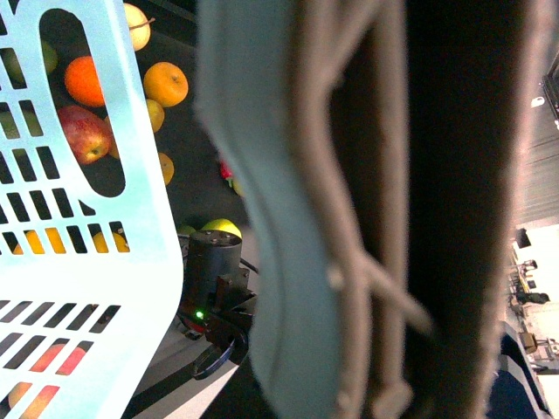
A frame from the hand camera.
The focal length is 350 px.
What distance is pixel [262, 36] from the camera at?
~6.3 centimeters
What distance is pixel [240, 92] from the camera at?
~6.7 centimeters
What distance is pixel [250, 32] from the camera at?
~6.4 centimeters
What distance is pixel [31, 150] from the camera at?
~22.2 centimeters
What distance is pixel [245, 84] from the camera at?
~6.6 centimeters
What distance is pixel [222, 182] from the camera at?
~80.4 centimeters
